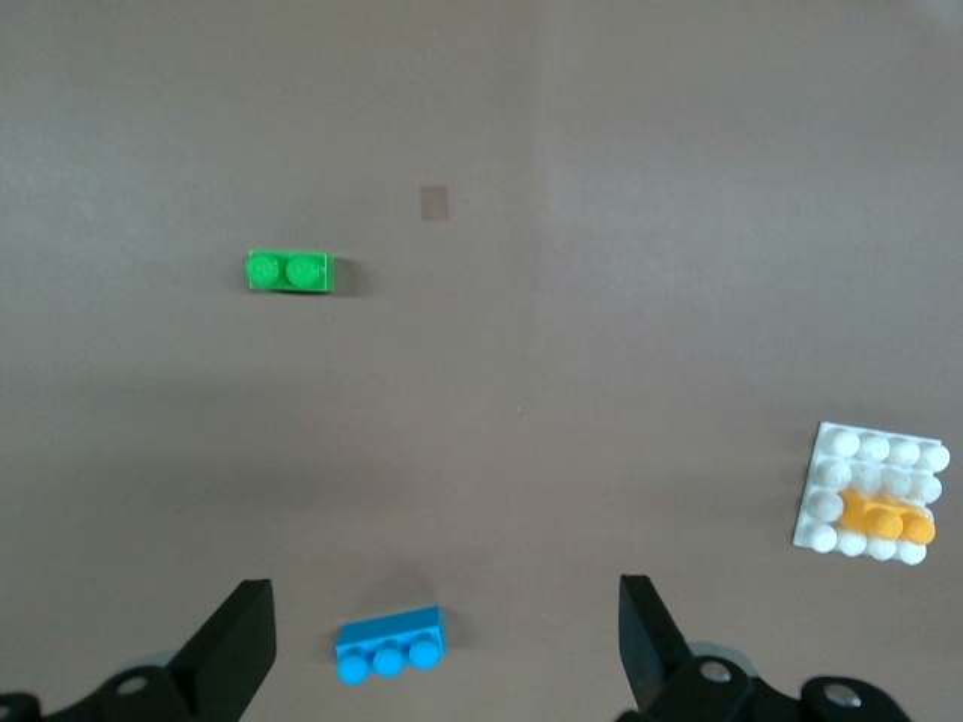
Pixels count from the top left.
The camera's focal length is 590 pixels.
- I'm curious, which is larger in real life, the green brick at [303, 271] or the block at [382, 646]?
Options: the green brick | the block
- the block
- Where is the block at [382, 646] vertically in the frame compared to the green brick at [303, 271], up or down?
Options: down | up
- down
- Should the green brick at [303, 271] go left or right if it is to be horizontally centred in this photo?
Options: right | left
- right
